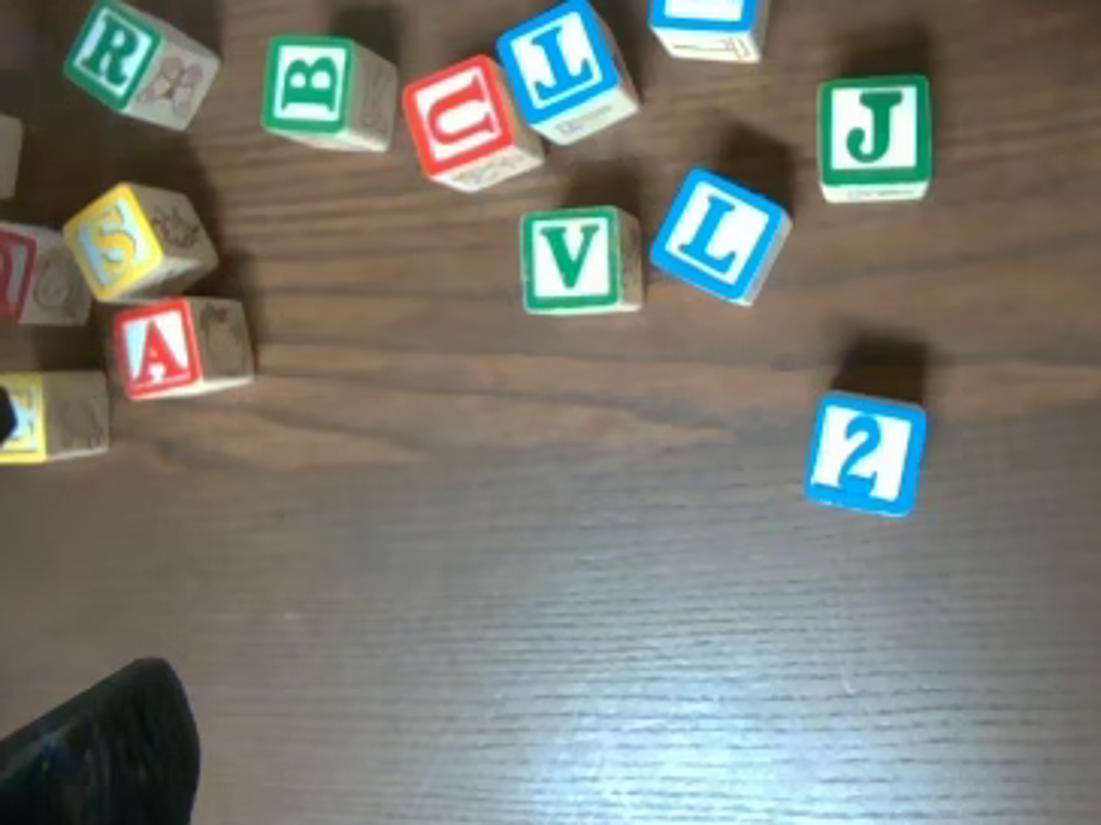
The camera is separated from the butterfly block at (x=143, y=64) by 32 cm.
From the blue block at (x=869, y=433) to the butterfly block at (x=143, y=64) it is 26 cm.
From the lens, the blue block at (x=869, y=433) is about 27 cm away.
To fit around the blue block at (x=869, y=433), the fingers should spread 3 cm.
